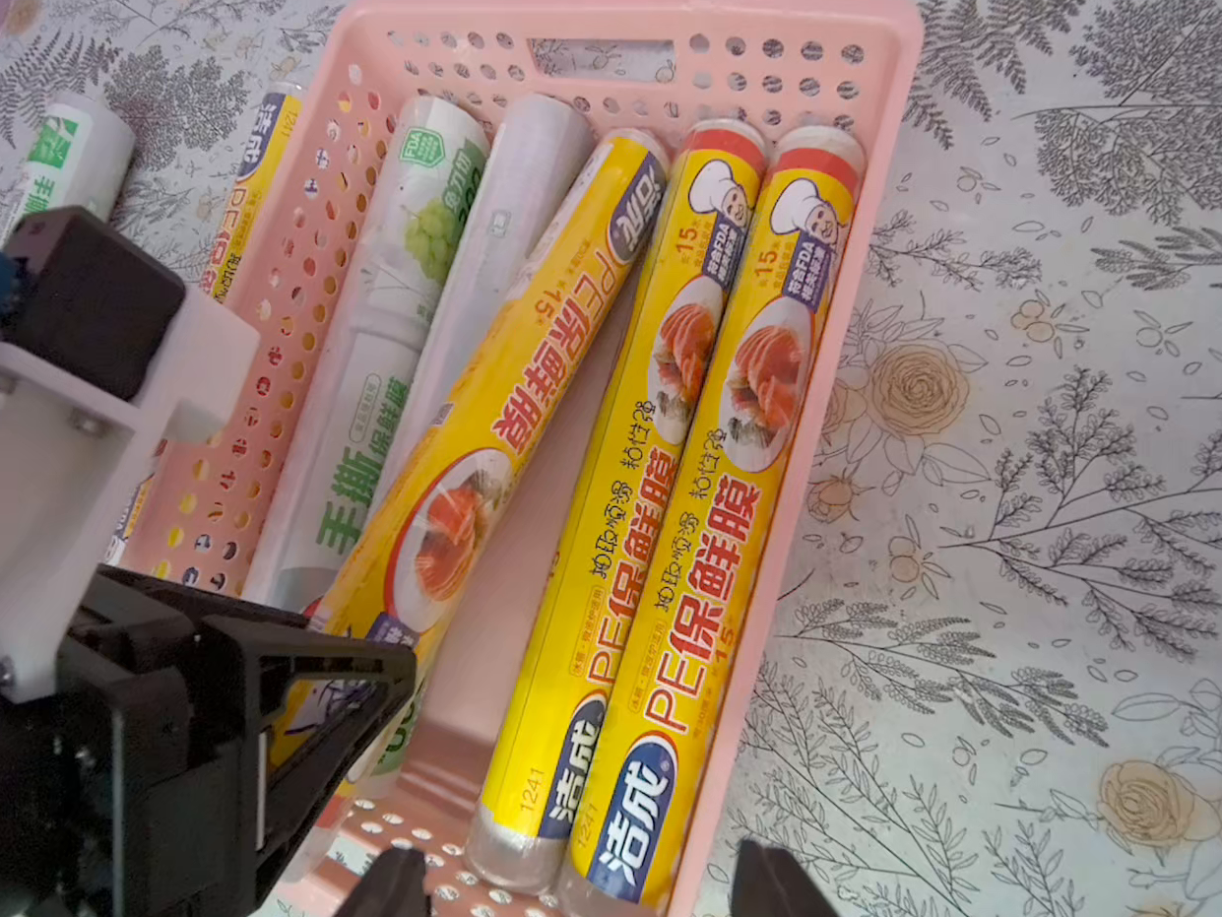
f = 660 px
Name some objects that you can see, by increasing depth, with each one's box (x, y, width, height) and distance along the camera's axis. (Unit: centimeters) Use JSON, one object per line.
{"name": "green and white roll", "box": [241, 97, 247, 516], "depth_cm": 30.6}
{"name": "green and white roll", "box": [1, 92, 134, 150], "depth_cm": 42.2}

